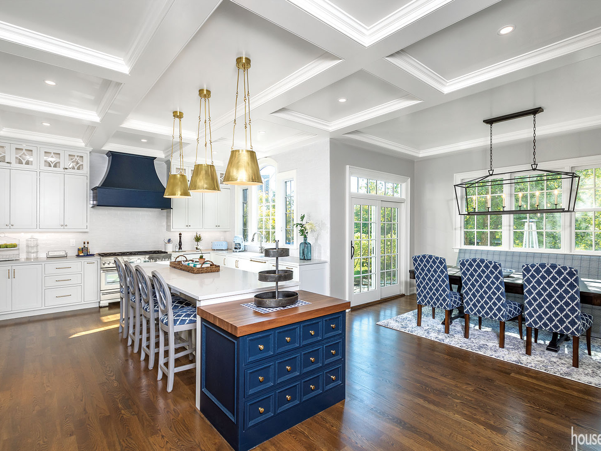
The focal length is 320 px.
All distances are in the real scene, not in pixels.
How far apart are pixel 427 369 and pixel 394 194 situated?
381 centimetres

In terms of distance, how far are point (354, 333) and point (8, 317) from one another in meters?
5.05

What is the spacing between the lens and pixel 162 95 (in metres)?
3.68

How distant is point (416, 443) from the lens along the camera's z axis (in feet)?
6.69

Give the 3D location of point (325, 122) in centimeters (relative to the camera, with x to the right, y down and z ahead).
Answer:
(37, -148, 458)

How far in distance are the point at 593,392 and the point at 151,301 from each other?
3.92m

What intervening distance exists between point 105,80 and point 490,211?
5488mm

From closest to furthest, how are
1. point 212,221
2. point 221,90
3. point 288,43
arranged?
point 288,43 → point 221,90 → point 212,221

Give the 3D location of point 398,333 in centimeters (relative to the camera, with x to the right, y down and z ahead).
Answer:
(128, 140, 411)

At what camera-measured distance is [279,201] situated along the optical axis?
6014mm

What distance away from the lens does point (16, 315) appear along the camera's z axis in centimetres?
494

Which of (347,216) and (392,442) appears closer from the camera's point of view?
(392,442)

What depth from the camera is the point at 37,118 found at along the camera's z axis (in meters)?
4.43

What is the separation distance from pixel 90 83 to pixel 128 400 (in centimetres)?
306

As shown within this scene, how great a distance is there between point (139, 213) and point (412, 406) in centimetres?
584

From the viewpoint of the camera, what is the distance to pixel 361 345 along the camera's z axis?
3.73m

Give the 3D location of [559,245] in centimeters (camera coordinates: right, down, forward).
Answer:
(386, 29, 464)

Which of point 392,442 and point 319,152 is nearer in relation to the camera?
point 392,442

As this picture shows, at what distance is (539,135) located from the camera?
15.2ft

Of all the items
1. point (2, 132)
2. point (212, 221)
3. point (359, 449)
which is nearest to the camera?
point (359, 449)

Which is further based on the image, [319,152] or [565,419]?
[319,152]

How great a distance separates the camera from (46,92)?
3.63 meters

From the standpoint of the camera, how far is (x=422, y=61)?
2843 mm
